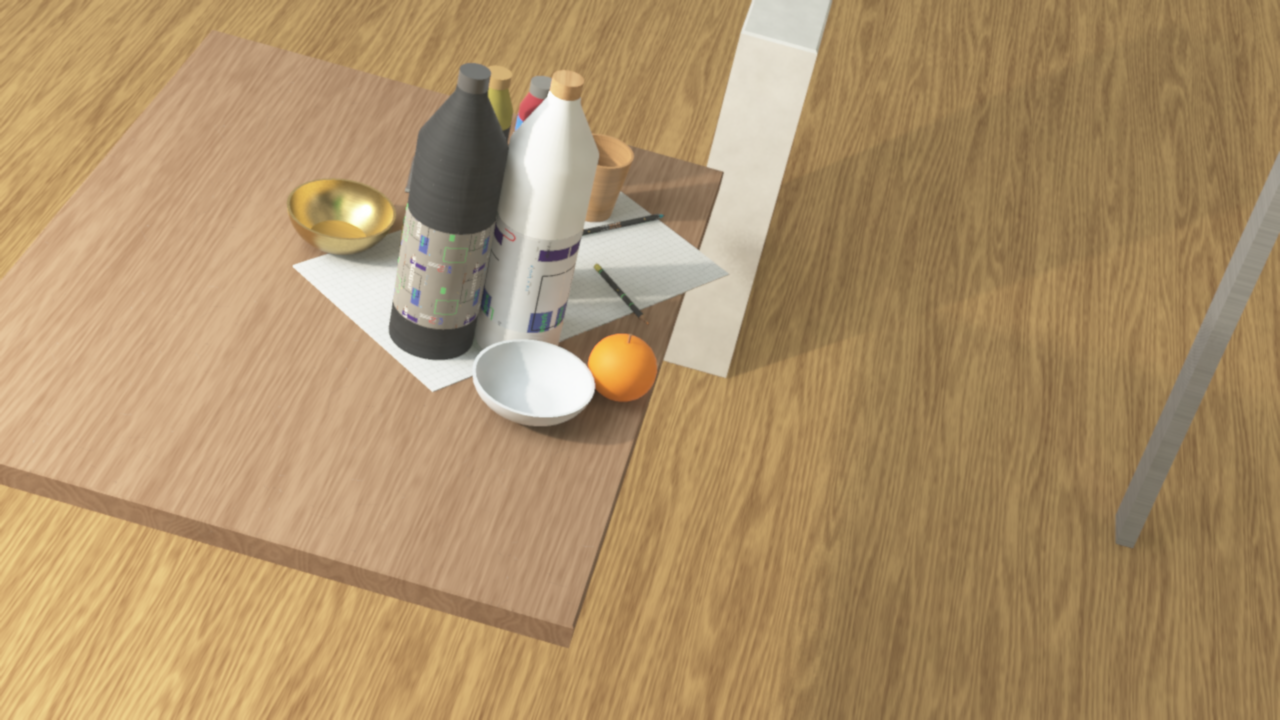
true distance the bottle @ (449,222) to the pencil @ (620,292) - 0.3 m.
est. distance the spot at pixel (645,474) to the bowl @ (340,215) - 1.2 m.
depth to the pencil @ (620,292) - 2.2 m.
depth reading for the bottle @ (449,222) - 2.0 m.
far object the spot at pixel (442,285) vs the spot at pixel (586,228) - The spot at pixel (586,228).
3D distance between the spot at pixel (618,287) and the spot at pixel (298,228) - 0.3 m.
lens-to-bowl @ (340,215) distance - 2.2 m.
